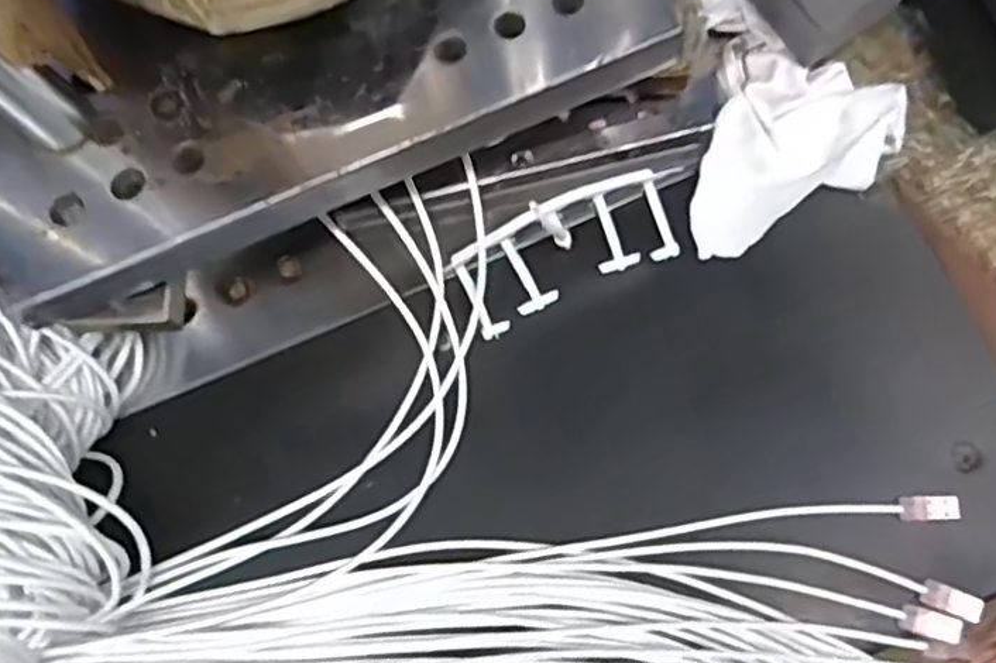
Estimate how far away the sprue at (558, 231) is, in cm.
42.9
